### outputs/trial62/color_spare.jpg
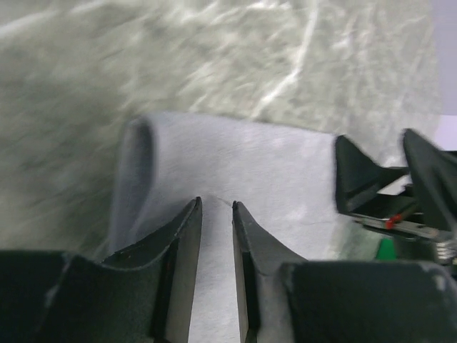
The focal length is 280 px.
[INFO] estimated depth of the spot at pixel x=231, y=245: 0.19m
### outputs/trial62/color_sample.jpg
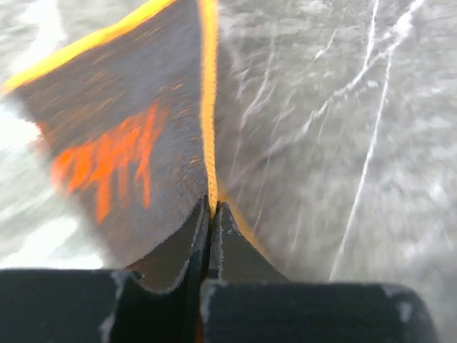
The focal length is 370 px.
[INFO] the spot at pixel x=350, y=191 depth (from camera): 0.29m
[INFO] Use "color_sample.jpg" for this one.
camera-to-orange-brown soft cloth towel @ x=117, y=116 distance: 0.25m
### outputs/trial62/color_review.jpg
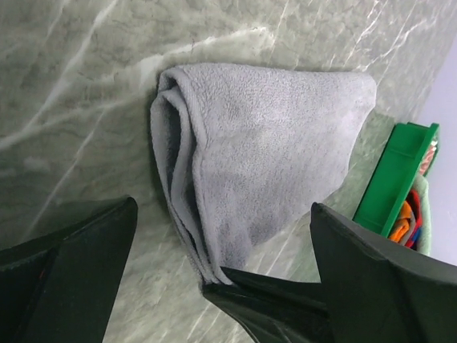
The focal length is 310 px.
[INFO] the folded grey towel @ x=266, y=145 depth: 0.20m
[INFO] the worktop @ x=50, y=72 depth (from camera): 0.10m
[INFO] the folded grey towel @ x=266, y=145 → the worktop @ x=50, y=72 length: 0.12m
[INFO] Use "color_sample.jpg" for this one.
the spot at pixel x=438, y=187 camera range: 0.31m
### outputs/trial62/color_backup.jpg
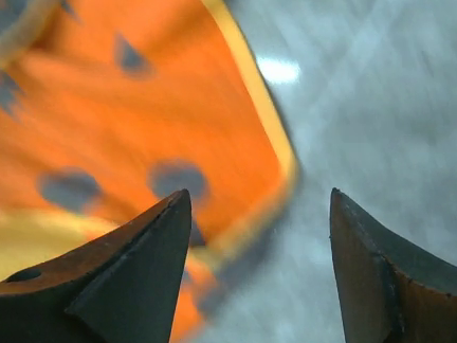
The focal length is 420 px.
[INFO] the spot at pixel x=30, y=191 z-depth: 0.31m
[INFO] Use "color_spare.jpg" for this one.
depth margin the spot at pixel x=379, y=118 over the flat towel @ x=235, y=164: 0.18m
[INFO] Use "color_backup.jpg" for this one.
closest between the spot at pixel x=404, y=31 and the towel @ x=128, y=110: the spot at pixel x=404, y=31
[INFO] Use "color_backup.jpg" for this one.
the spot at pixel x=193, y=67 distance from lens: 0.26m
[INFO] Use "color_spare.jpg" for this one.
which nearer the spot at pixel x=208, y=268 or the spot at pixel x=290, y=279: the spot at pixel x=290, y=279
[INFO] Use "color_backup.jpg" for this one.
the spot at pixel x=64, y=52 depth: 0.29m
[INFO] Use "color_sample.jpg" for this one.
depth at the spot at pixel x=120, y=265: 0.26m
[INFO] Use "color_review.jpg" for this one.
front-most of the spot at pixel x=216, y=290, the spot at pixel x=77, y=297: the spot at pixel x=77, y=297
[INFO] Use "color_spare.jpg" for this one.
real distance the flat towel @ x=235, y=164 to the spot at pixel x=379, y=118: 0.27m
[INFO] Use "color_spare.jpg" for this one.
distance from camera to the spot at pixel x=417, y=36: 0.40m
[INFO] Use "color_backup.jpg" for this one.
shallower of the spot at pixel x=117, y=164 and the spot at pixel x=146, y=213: the spot at pixel x=146, y=213
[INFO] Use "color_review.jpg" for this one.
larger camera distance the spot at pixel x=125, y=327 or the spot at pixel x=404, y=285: the spot at pixel x=125, y=327
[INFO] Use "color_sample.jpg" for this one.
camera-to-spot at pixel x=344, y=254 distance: 0.30m
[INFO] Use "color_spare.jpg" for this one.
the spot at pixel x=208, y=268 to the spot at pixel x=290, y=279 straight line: 0.15m
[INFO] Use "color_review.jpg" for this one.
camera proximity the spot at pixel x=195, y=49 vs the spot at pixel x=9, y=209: the spot at pixel x=9, y=209
